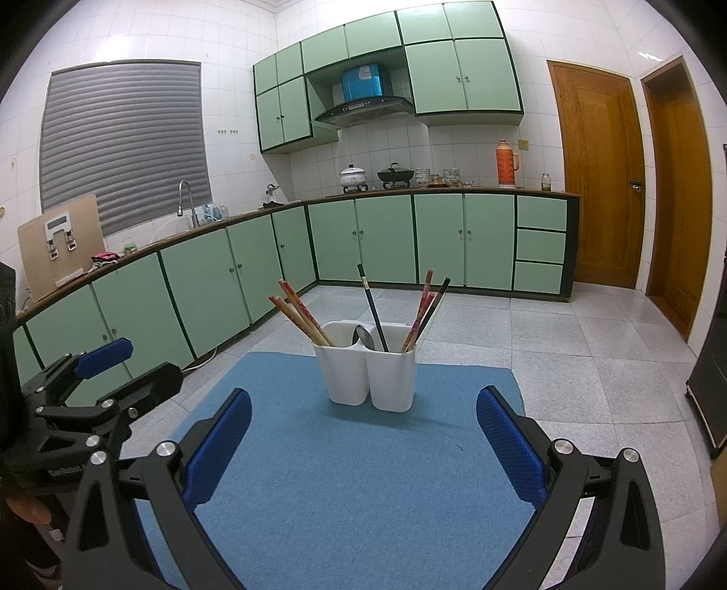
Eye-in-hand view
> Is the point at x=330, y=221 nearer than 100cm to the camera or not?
no
